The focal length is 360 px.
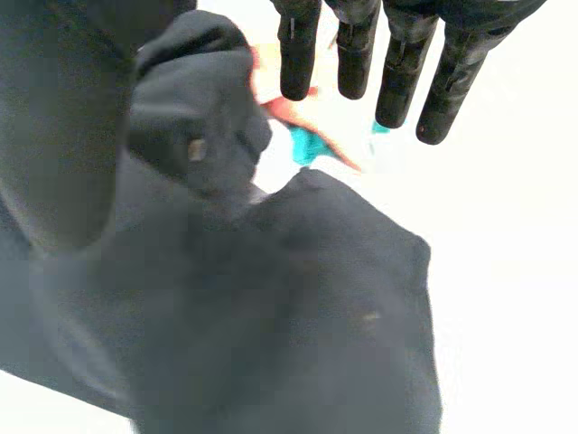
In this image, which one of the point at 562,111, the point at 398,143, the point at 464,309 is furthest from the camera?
the point at 398,143

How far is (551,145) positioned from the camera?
58.8 centimetres

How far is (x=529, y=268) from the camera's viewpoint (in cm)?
61.6

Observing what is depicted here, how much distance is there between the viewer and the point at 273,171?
1.472 feet

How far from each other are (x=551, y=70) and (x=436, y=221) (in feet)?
1.03

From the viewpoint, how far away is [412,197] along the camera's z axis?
23.93 inches

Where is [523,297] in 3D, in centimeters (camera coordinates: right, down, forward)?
(38.2, 13.3, 56.8)

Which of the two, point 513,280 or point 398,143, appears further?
point 398,143

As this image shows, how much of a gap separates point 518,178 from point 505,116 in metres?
0.12

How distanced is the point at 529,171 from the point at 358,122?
1.068ft

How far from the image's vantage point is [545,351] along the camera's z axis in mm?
482

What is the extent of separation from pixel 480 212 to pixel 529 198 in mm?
84

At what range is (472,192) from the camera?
686 millimetres

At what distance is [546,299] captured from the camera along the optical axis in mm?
596

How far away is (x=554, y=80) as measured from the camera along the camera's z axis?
0.58m

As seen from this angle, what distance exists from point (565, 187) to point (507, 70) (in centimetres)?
23.1

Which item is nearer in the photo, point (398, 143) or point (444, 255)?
point (444, 255)

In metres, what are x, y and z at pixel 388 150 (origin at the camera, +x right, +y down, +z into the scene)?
(0.207, -0.128, 0.715)

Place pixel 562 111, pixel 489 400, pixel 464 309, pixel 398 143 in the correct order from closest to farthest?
pixel 489 400 → pixel 464 309 → pixel 562 111 → pixel 398 143

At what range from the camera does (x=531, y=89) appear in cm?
60.7

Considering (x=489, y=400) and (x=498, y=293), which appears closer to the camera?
(x=489, y=400)

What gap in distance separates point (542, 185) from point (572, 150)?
0.07 meters

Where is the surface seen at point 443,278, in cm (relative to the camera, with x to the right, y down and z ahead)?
(21.1, 8.5, 47.4)
